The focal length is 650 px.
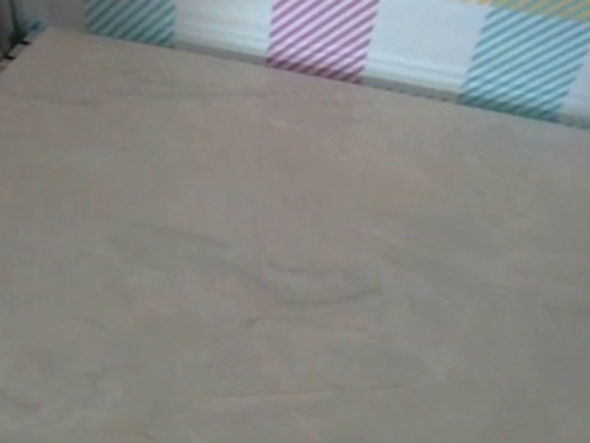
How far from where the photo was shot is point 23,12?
60.1cm

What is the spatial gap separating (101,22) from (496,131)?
1.197ft

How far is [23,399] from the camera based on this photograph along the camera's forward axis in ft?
1.015

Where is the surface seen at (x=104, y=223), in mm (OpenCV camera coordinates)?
(-122, 2, 409)

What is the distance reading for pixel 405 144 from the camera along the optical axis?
1.700 ft

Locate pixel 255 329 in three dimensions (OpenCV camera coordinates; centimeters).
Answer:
(-2.3, 6.1, 36.3)

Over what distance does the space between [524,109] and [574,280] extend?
0.696ft

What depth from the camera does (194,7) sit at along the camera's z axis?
57.5cm

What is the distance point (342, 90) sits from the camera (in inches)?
22.43

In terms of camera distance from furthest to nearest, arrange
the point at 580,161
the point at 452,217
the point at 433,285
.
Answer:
the point at 580,161
the point at 452,217
the point at 433,285

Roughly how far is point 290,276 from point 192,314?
0.218 feet

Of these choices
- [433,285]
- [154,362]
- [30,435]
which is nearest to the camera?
[30,435]

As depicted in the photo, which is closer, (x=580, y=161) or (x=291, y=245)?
(x=291, y=245)

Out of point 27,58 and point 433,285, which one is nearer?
point 433,285

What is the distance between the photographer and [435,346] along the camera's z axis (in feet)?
1.224

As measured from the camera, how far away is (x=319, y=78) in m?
0.575

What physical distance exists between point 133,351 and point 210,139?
0.660ft

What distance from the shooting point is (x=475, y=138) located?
54.0 centimetres

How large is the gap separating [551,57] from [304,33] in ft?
0.678

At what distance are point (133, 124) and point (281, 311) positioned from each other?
0.208 metres

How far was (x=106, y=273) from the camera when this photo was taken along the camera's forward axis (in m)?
0.378

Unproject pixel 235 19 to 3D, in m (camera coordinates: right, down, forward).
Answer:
(-0.053, -0.178, 0.576)
